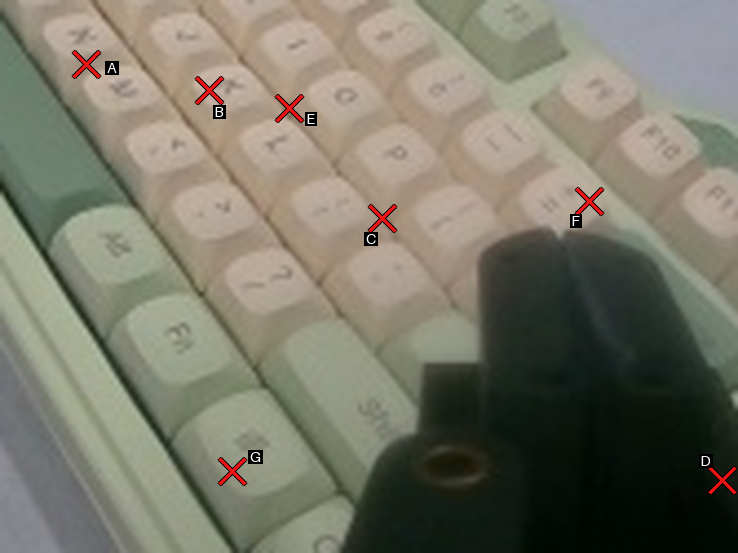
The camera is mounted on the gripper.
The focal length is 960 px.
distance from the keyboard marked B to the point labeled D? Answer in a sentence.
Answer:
The 3D distance between the keyboard marked B and the point labeled D comes to 15.4 centimetres.
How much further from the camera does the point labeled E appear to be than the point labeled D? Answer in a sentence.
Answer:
The point labeled E sits deeper in the scene than the point labeled D, by 13.8 centimetres.
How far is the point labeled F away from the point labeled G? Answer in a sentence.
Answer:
The distance separating the point labeled F and the point labeled G is roughly 8.5 centimetres.
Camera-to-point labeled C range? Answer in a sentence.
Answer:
The distance from the camera to the point labeled C comes out to 19.0 centimetres.
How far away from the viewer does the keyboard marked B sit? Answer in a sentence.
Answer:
From the lens, the keyboard marked B is about 20.2 centimetres away.
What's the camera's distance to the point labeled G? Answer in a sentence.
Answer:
The point labeled G appears at a camera distance of 15.1 centimetres.
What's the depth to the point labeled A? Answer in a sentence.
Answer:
The distance from the camera to the point labeled A is 20.5 centimetres.
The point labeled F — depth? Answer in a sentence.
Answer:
The point labeled F lies at roughly 18.5 centimetres from the camera.
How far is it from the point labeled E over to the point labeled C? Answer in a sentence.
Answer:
The estimated distance from the point labeled C to the point labeled E is 3.6 centimetres.
